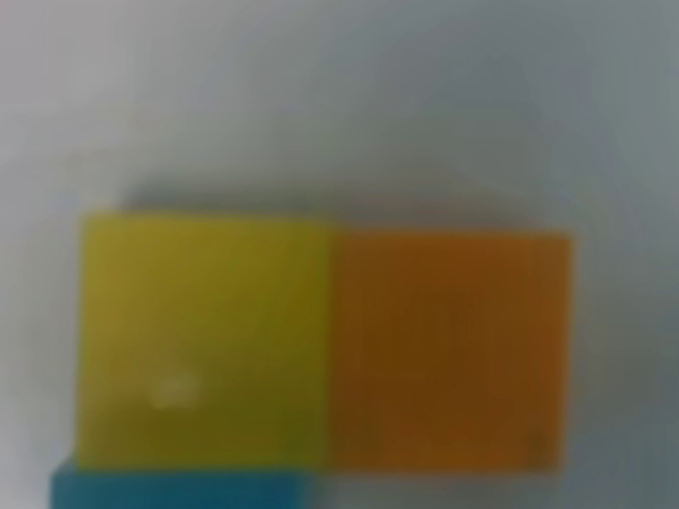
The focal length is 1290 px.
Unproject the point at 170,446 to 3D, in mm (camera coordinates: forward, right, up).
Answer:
(213, -27, -31)

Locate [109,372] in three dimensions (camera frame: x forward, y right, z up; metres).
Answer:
(0.214, -0.037, -0.019)

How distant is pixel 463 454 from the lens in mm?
218

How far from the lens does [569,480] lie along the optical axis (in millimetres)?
253

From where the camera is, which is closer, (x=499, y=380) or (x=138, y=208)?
(x=499, y=380)

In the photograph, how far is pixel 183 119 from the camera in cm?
24.8

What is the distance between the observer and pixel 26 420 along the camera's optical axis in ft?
0.810

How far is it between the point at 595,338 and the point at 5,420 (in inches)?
4.47

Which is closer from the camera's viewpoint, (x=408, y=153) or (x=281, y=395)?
(x=281, y=395)

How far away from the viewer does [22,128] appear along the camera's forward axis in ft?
0.810

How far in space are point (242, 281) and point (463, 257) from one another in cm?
3.7

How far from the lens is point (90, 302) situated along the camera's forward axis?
0.703 ft

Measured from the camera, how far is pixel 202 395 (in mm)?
214

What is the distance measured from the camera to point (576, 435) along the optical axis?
0.253 meters

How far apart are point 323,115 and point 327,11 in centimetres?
1.9

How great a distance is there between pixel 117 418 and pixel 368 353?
0.042 meters

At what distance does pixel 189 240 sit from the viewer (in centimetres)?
21.4

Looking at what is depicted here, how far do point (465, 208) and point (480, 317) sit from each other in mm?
39

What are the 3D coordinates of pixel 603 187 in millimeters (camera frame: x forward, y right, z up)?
(253, 52, 13)

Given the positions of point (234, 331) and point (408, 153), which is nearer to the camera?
point (234, 331)
